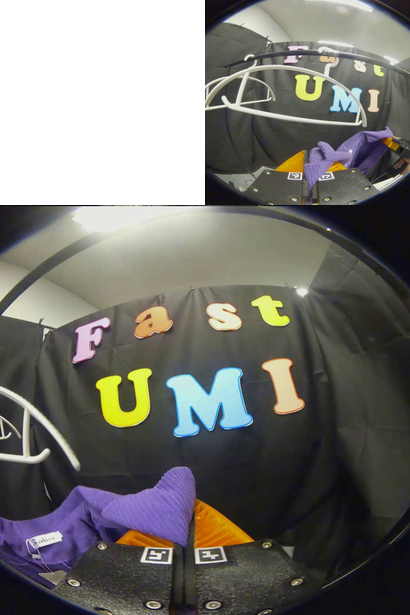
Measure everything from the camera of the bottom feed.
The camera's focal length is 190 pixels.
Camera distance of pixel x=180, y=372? About 74.4 centimetres from the camera.
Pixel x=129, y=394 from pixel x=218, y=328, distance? I'd say 52.8 centimetres.
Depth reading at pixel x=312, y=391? The camera is 71.5 centimetres from pixel x=312, y=391.
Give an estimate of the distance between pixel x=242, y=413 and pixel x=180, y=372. ~31.9 centimetres
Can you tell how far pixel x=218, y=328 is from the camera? 75.9 centimetres.
